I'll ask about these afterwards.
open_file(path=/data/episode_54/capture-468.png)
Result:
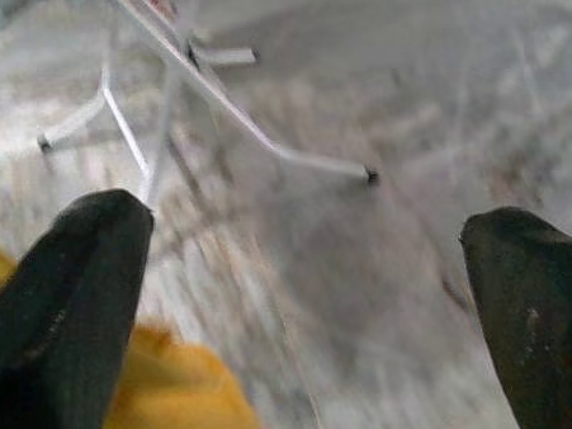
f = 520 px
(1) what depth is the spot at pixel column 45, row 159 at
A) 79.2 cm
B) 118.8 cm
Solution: B) 118.8 cm
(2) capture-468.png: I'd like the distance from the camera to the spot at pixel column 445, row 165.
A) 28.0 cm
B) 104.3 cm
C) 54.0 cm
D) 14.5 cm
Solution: B) 104.3 cm
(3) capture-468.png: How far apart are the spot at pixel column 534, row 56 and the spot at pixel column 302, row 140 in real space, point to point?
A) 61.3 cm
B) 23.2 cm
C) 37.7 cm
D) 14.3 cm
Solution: A) 61.3 cm
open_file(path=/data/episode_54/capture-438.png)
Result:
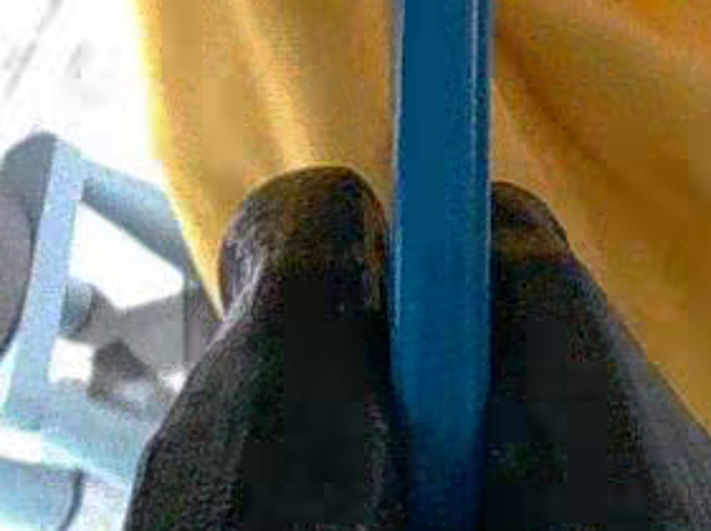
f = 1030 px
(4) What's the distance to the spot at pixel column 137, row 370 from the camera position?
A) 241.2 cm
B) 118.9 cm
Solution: B) 118.9 cm
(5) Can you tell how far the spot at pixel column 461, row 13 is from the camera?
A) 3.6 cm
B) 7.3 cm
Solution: B) 7.3 cm
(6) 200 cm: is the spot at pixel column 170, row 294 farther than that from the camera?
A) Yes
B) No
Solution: B) No
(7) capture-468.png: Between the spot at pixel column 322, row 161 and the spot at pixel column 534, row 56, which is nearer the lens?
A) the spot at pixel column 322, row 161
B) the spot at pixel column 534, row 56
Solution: A) the spot at pixel column 322, row 161
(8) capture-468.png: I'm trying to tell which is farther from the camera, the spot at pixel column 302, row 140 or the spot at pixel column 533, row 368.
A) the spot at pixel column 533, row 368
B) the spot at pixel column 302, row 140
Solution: B) the spot at pixel column 302, row 140
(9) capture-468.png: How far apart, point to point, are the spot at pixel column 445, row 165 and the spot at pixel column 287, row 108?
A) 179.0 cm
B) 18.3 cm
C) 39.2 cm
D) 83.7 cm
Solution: C) 39.2 cm
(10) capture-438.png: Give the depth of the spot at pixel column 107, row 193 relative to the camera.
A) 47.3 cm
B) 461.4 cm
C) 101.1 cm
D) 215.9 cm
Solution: C) 101.1 cm
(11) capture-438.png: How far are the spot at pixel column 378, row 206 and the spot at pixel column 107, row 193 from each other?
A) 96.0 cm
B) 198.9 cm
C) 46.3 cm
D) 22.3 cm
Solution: A) 96.0 cm
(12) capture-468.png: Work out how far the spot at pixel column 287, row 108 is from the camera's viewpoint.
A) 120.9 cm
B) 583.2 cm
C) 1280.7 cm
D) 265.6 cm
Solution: A) 120.9 cm
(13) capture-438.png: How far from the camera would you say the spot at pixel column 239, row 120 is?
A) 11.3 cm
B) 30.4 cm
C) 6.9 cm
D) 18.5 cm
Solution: A) 11.3 cm
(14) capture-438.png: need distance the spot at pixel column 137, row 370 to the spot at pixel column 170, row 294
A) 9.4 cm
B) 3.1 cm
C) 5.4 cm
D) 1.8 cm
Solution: A) 9.4 cm
